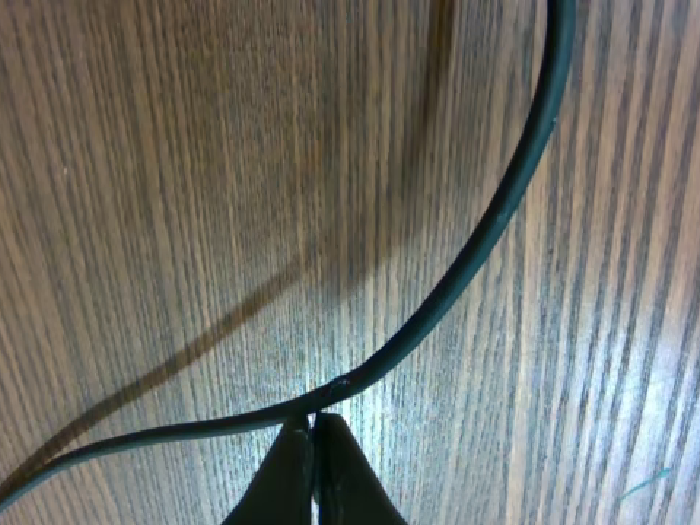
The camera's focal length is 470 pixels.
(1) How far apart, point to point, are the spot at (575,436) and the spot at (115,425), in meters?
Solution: 0.129 meters
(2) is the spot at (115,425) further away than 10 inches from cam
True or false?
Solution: False
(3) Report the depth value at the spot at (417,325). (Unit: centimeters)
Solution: 9.3 centimeters
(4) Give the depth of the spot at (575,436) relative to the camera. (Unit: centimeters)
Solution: 13.0 centimeters
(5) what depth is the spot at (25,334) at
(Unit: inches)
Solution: 4.9 inches
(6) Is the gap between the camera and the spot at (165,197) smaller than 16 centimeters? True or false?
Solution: True
